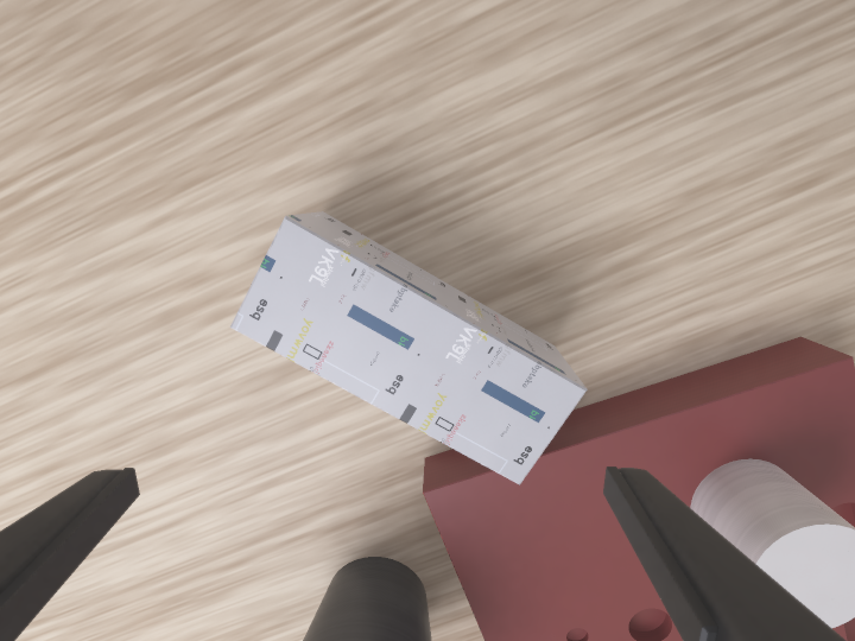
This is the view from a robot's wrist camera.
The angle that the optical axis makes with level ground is 76 degrees.
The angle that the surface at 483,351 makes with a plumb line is 90 degrees.
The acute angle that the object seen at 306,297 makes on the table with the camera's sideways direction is 30 degrees.
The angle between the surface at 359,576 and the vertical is 7 degrees.
